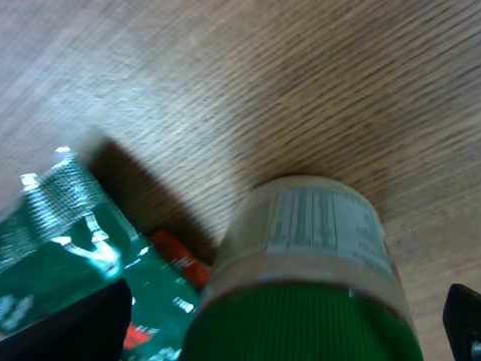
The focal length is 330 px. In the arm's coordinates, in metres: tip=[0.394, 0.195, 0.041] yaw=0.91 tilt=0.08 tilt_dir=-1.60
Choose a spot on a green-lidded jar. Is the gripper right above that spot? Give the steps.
Green-lidded jar: at (305, 301)
Spot straight below the gripper: (296, 205)
Gap right in the image ≈ 0.006 m
Gap up in the image ≈ 0.017 m (measured in the arm's xy plane; from this camera angle, the point appears below the landing spot)
Image right, in the arm's axes = (cos(yaw), sin(yaw)) = (cos(0.91), sin(0.91)) = (0.614, 0.790)
Image up, in the arm's axes = (-sin(yaw), cos(yaw)) = (-0.790, 0.614)
Move = gap right × image right + gap up × image up = 0.006 × (0.614, 0.790) + 0.017 × (-0.790, 0.614) = (-0.010, 0.015) m
Target = tip + move = (0.394, 0.195) + (-0.010, 0.015) = (0.384, 0.210) m
Distance to move = √((-0.010)² + 0.015²) = 0.018 m
Lined up (within 0.02 m)? 0.018 < 0.02, so yes
